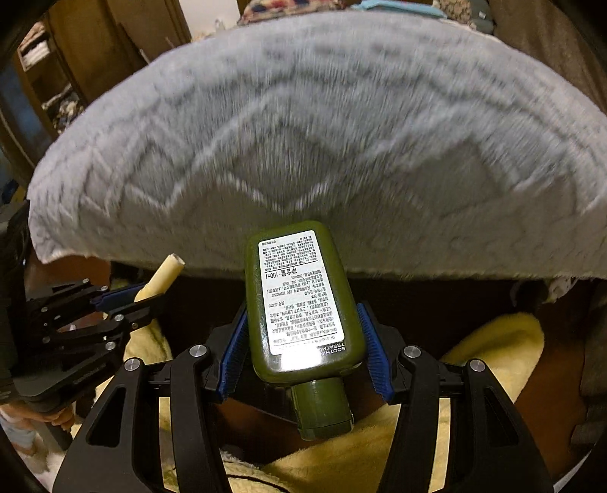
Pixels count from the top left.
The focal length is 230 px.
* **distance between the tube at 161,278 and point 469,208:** 227 millimetres
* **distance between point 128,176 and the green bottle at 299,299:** 166 millimetres
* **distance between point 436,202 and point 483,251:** 78 millimetres
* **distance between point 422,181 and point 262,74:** 106 millimetres
